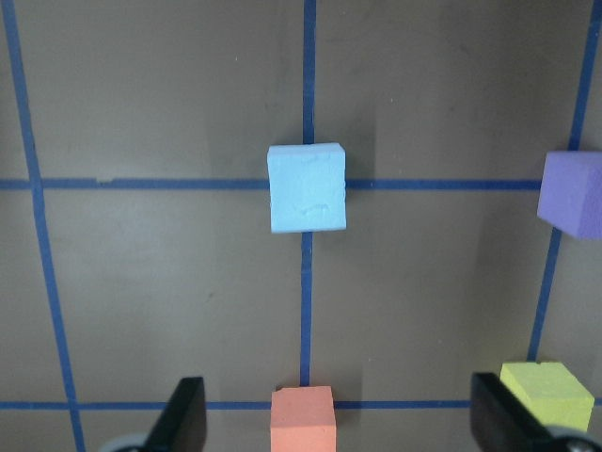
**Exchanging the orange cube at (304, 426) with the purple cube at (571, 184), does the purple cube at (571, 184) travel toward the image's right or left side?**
Left.

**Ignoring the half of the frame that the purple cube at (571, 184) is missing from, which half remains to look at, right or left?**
Right.

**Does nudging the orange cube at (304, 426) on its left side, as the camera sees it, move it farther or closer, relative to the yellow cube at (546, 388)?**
Closer.

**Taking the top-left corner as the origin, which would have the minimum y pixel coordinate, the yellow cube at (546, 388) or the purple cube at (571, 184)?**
The purple cube.

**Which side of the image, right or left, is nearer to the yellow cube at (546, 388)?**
Right.

